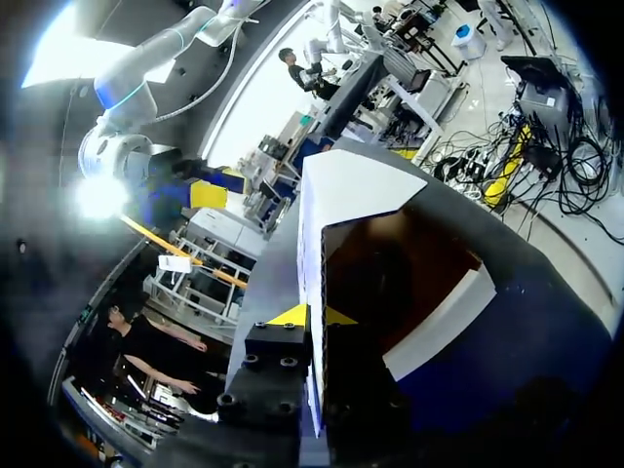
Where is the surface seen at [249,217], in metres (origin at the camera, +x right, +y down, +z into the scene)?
(-1.579, -0.271, 4.872)

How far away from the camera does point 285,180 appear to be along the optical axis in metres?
4.547

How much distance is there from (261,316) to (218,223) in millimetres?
4262

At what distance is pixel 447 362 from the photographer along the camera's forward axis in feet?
0.272

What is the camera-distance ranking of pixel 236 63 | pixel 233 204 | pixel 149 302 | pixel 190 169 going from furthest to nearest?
pixel 233 204 > pixel 236 63 > pixel 149 302 > pixel 190 169

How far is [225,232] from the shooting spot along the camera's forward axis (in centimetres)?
409.8

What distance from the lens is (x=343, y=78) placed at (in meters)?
3.210

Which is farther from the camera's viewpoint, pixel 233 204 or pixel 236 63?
pixel 233 204

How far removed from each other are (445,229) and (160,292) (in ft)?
12.274

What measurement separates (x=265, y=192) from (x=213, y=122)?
340.5 centimetres

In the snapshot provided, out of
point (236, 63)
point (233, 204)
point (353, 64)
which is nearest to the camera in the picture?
point (353, 64)

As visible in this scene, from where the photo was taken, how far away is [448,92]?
3.761 feet

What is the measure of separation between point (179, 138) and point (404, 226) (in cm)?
529.5

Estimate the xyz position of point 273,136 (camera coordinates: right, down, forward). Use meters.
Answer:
(-0.937, -2.167, 4.400)

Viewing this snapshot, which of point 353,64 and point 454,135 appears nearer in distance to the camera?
point 454,135

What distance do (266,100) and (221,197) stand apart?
4.847 m

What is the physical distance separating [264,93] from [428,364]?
5.064 metres

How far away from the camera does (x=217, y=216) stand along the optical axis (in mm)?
4357

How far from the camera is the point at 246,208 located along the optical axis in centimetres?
491.4

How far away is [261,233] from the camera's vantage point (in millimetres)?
4815

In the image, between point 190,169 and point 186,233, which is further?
point 186,233

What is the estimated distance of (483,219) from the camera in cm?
10.7

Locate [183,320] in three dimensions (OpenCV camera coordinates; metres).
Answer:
(-2.158, 1.519, 2.683)
